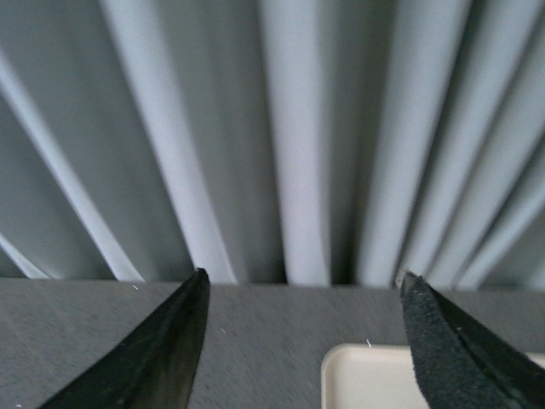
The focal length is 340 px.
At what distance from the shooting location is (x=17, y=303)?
1.588 feet

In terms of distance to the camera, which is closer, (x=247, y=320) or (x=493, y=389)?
(x=493, y=389)

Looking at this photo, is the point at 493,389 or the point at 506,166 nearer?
the point at 493,389

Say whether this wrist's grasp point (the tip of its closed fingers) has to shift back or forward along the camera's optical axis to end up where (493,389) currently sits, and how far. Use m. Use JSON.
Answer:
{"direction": "back", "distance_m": 0.038}

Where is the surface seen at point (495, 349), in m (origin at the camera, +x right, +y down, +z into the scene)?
(0.045, 0.028, 0.068)

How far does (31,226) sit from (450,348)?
51.6cm

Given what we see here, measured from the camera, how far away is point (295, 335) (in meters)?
0.420

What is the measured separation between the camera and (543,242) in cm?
42.9

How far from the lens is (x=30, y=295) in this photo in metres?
0.496

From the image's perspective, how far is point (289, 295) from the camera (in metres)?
0.471

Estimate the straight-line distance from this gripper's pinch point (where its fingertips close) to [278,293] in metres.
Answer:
0.386

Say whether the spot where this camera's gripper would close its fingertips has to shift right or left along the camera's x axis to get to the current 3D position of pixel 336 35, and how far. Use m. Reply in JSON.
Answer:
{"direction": "right", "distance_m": 0.042}

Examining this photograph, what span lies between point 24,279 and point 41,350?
151mm

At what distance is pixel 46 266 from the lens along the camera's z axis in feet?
1.612

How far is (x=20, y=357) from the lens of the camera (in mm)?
417

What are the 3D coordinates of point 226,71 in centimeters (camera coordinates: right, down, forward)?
(-4.1, -12.7, 31.1)

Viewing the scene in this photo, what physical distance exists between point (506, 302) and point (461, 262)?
0.318ft

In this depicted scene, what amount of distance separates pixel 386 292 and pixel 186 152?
1.061ft

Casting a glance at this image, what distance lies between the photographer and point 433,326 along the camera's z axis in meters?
0.081

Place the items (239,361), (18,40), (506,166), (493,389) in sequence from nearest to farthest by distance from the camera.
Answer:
(493,389) → (18,40) → (506,166) → (239,361)

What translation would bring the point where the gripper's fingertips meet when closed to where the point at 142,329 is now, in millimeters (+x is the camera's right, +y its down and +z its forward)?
(-37, 5, -28)

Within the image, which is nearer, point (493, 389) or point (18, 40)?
point (493, 389)

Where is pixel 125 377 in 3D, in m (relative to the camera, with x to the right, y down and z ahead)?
(-0.026, 0.030, 0.061)

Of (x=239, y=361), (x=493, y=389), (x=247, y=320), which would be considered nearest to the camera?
(x=493, y=389)

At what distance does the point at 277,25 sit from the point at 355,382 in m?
0.359

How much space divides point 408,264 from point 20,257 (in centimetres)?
52.8

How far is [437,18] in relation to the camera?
0.781 ft
